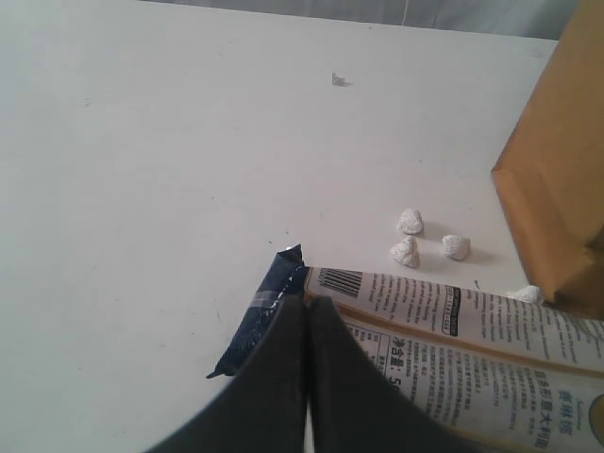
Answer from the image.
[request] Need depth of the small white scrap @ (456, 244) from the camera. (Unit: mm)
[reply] 317 millimeters.
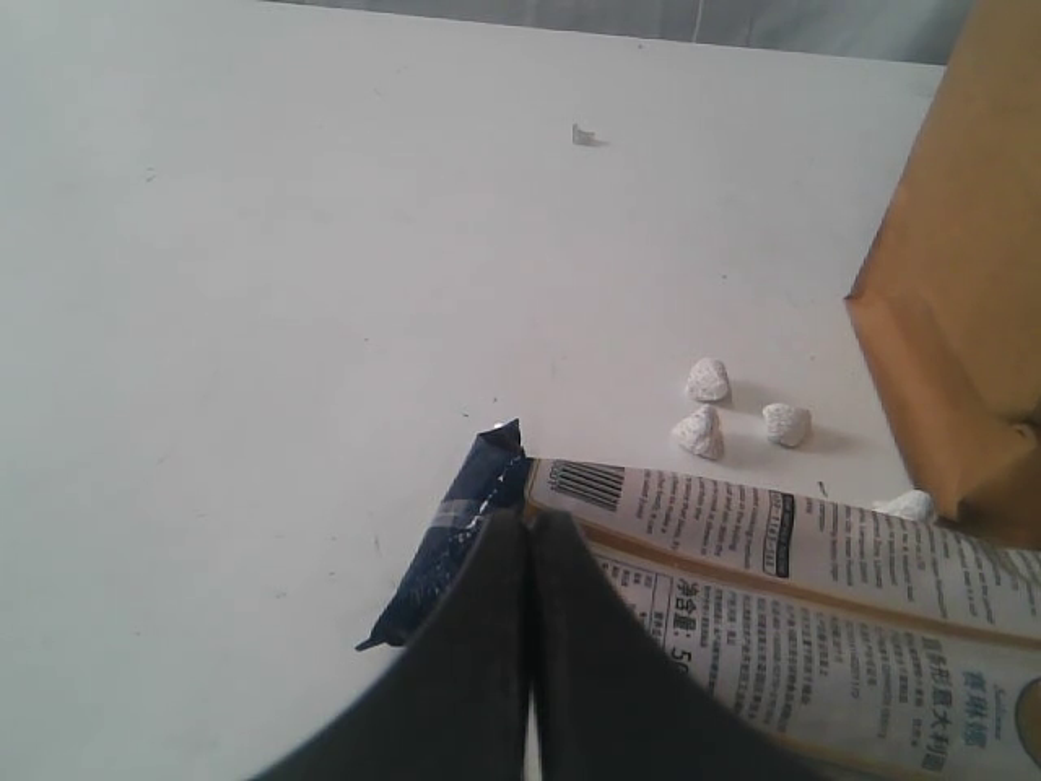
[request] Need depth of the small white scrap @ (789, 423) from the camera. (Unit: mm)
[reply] 317 millimeters.
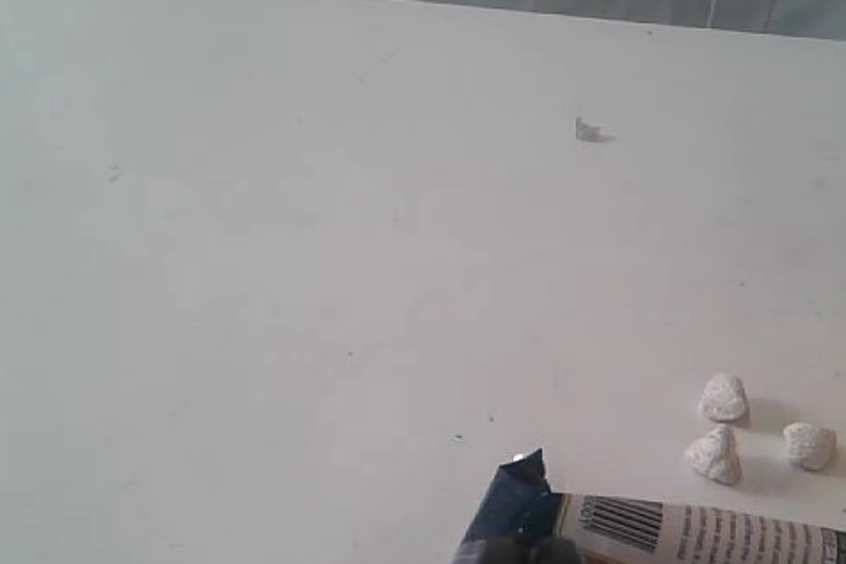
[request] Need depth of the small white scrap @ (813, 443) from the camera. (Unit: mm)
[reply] 289 millimeters.
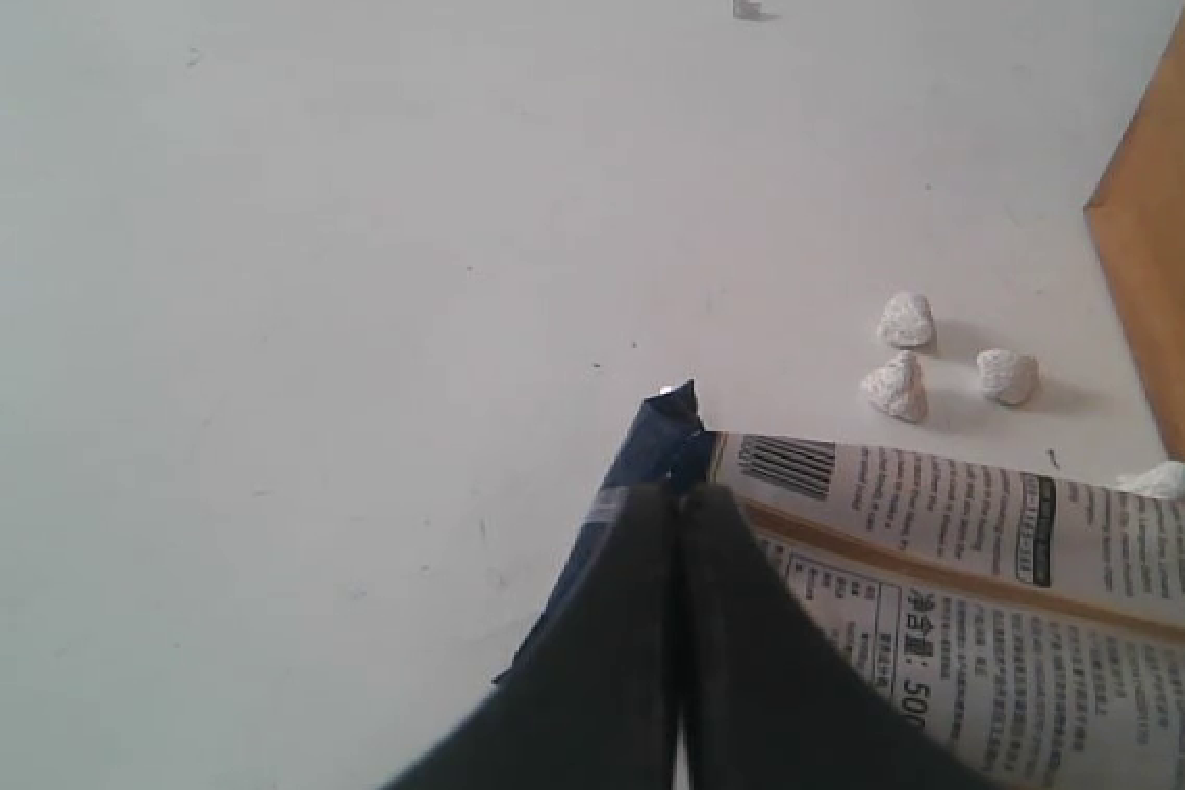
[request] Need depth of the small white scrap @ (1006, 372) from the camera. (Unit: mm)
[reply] 289 millimeters.
